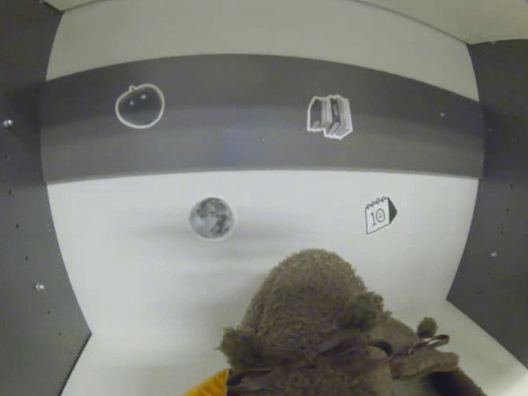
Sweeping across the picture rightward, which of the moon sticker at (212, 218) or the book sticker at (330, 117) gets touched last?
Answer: the book sticker
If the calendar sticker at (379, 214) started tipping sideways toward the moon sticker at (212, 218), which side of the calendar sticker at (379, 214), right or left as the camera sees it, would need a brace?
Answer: left
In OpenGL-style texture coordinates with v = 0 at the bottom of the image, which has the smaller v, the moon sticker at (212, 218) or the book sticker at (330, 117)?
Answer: the moon sticker
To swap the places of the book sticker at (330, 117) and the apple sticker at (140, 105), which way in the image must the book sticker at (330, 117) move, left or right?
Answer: left
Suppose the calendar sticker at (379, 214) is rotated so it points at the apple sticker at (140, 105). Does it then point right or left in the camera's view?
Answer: left
